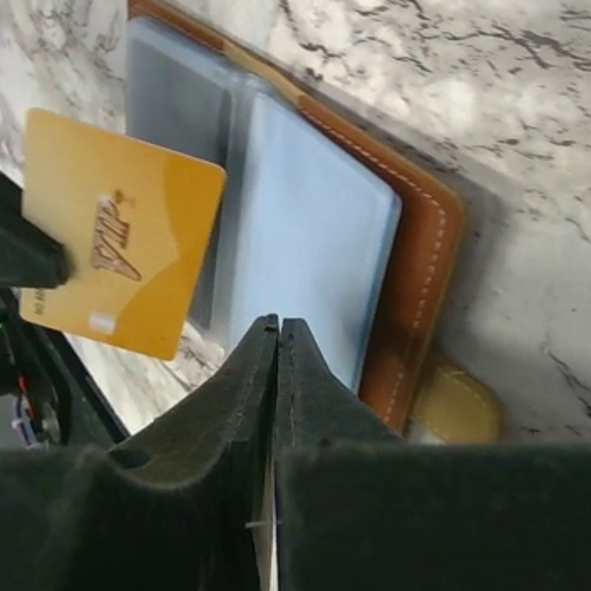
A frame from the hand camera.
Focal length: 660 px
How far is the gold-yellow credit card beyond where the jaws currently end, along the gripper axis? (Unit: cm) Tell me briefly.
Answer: The gold-yellow credit card is 4.7 centimetres ahead.
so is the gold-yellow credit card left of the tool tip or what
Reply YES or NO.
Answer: YES.
